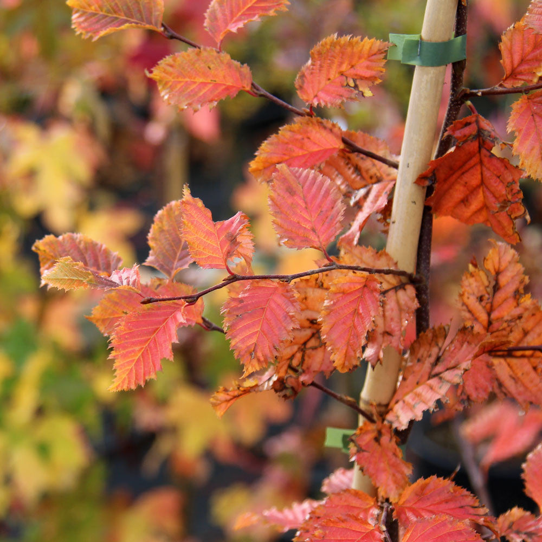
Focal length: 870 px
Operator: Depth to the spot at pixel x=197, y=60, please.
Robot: 0.396 metres
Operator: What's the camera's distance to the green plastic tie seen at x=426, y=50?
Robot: 0.387 metres
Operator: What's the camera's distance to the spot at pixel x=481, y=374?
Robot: 0.410 metres
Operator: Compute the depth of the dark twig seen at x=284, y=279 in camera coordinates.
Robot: 0.367 metres
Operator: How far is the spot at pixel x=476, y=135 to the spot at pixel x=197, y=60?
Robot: 0.129 metres
